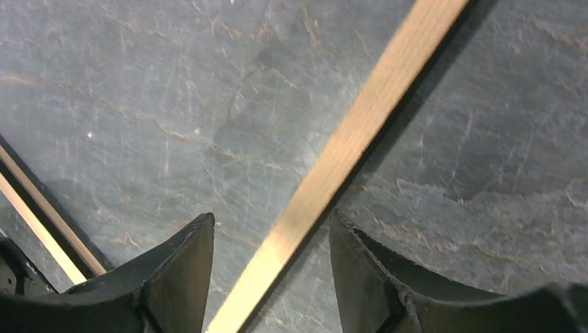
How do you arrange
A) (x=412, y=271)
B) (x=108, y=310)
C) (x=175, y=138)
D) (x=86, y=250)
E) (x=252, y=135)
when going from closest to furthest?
1. (x=108, y=310)
2. (x=412, y=271)
3. (x=252, y=135)
4. (x=175, y=138)
5. (x=86, y=250)

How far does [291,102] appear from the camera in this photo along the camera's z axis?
18.1 centimetres

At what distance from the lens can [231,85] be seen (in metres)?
0.196

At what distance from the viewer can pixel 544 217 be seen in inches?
5.46

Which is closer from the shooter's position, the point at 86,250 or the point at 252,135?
the point at 252,135

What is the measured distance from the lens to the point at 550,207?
0.451 ft

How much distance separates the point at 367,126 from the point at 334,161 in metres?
0.020

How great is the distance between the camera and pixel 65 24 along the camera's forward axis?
0.255 m

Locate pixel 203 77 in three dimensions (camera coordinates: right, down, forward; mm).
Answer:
(-52, -51, 204)

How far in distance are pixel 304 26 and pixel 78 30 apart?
179 mm

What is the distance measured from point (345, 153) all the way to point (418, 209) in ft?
0.138

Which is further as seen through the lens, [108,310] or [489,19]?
[489,19]

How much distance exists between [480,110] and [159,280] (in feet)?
0.431

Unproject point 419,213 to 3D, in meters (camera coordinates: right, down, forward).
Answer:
(0.055, 0.021, 0.159)

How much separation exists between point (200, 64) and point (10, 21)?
21.0 cm

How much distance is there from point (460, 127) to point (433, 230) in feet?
0.148

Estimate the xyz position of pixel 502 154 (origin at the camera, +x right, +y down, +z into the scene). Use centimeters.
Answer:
(8.0, -0.5, 14.3)

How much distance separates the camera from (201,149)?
21.0 cm

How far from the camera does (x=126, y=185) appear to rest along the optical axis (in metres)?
0.246

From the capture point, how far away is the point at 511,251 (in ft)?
0.475

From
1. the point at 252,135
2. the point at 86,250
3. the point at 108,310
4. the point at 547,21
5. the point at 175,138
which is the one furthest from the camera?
the point at 86,250

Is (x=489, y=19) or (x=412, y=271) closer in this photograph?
(x=412, y=271)

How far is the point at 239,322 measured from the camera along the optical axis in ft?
0.619
